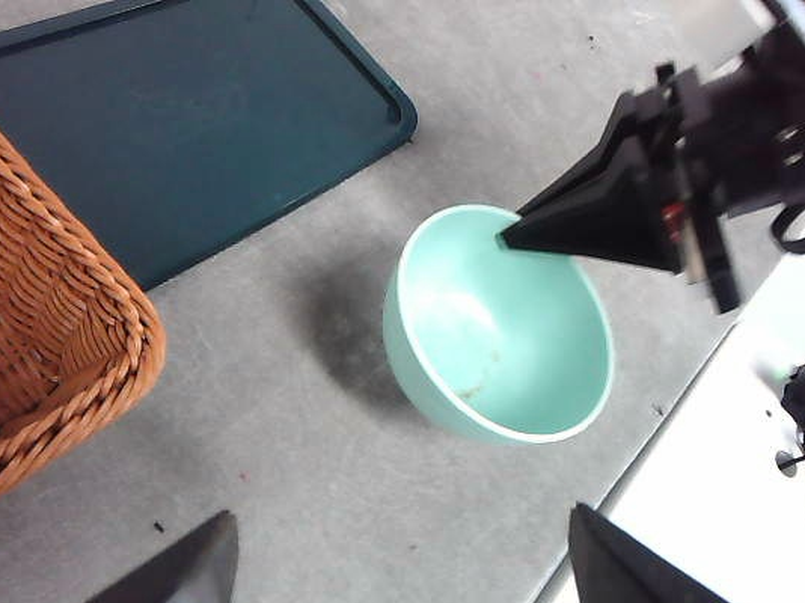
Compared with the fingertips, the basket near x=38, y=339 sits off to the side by 0.161 m left.
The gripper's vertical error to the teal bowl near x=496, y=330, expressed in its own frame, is 0.048 m down.
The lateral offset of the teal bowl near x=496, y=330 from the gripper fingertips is 0.050 m right.
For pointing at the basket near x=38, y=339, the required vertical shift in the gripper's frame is down.
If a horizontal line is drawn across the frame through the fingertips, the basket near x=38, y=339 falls above it.
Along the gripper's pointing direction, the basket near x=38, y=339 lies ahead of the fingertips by 0.179 m.
